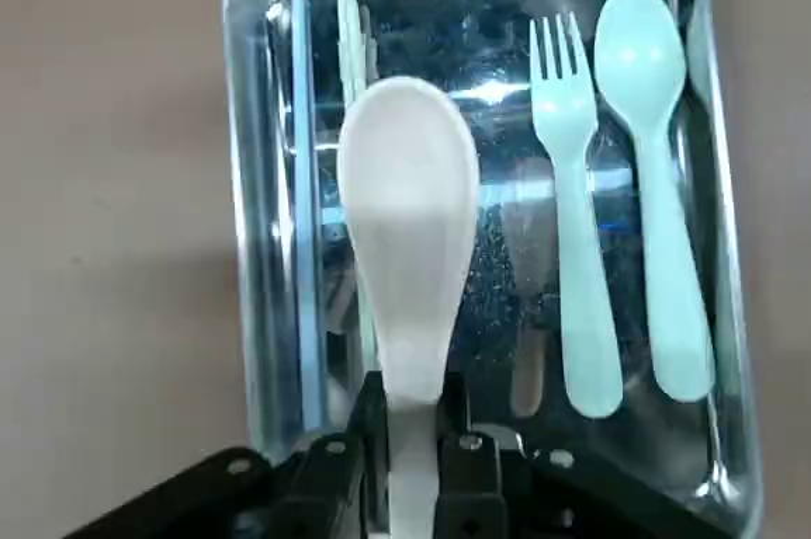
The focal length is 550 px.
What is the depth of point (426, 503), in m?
0.143
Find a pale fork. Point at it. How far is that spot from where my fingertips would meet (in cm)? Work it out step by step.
Where the fingertips would meet: pixel (420, 395), depth ~ 15.6 cm
Pale fork: pixel (575, 244), depth ~ 21.5 cm
Ahead = object depth - fingertip depth = 21.5 - 15.6 = 5.9 cm
Right of the fingertips ~ 5.8 cm
Down from the fingertips ~ -3.9 cm
Total distance = sqrt(ahead**2 + right**2 + down**2) = sqrt(5.9**2 + 5.8**2 + (-3.9)**2) = 9.1 cm
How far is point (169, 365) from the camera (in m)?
0.287
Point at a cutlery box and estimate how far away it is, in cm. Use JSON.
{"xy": [253, 216], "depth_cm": 25.0}
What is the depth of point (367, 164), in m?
0.146
